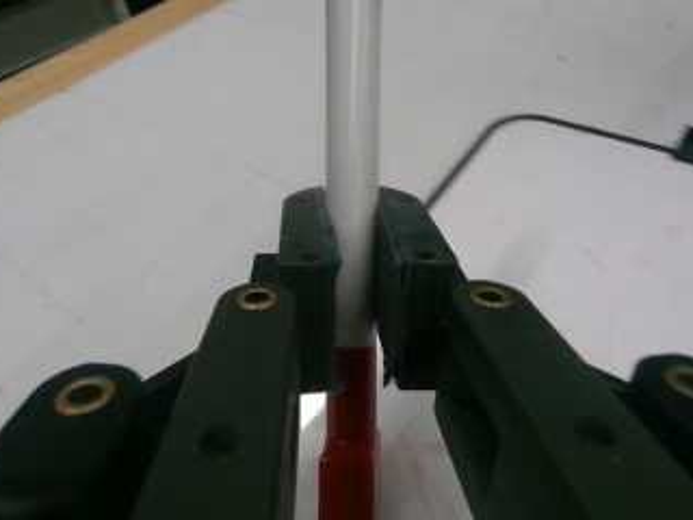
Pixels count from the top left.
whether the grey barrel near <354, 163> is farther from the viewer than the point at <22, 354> No.
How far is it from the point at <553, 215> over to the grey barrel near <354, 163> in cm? 10.0
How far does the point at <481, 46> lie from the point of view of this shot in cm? 25.9
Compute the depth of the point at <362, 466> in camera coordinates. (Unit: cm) 9.3
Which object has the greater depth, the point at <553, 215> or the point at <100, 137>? point at <100, 137>
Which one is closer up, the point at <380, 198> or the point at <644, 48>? point at <380, 198>
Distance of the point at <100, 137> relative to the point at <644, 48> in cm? 27.7
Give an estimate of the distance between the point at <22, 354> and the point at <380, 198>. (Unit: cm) 12.5
